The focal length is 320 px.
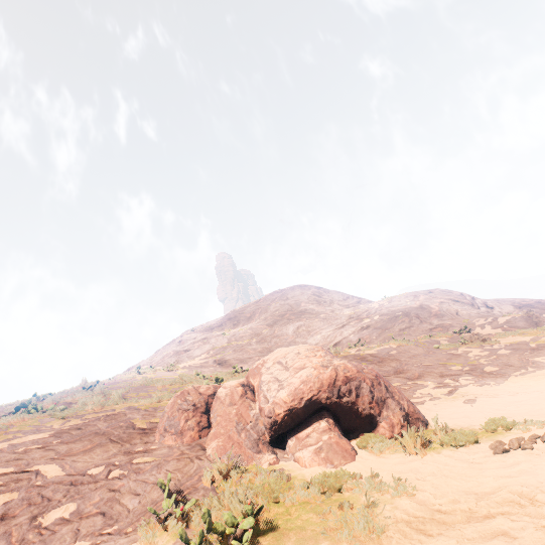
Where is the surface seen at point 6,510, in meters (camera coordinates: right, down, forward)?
(-3.94, 3.56, 4.85)

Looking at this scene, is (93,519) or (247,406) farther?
(247,406)

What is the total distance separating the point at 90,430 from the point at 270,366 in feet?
14.5

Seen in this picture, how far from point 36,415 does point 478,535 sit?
10.5m

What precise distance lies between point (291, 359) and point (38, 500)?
5.09 meters

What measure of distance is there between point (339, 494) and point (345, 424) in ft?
7.21

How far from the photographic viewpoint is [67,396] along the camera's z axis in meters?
12.6

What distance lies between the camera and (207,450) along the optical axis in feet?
20.7

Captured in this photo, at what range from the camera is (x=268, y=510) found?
4190 mm

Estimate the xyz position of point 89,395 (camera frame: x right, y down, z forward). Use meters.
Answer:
(-7.14, 4.88, 12.75)

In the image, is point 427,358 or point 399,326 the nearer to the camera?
point 427,358

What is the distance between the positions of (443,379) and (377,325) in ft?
49.9

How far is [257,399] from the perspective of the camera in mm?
7284

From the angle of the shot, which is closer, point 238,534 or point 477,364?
point 238,534

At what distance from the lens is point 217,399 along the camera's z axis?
23.9ft

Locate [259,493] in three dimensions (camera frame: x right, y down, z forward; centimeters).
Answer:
(-19, 333, 473)

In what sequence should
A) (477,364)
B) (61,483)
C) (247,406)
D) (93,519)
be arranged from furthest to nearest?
(477,364)
(247,406)
(61,483)
(93,519)

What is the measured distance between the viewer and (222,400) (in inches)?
280

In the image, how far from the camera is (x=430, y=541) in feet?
9.34

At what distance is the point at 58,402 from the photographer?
12118mm

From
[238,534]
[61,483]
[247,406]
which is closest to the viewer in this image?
[238,534]

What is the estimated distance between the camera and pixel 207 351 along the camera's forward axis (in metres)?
31.2

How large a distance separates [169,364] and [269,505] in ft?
60.8
